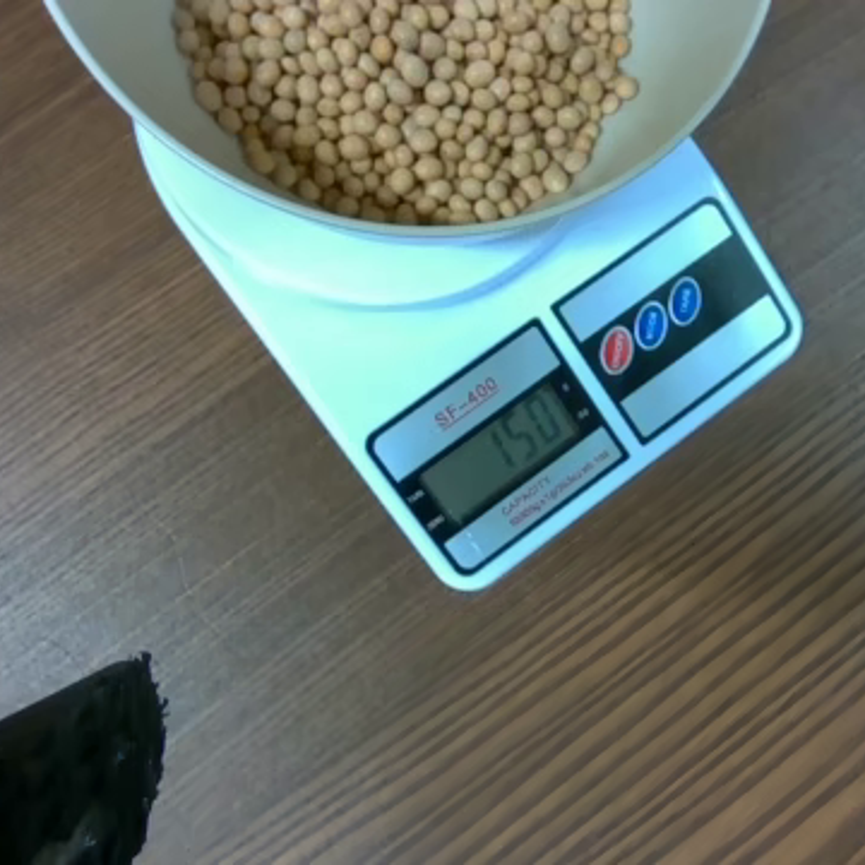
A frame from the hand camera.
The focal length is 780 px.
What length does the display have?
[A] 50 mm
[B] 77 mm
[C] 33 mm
[A] 50 mm
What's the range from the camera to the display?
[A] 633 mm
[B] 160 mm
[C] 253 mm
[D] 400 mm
[C] 253 mm
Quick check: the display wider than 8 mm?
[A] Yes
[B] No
[A] Yes
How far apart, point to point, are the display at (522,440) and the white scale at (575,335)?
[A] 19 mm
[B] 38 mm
[B] 38 mm
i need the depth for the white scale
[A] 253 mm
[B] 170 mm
[A] 253 mm
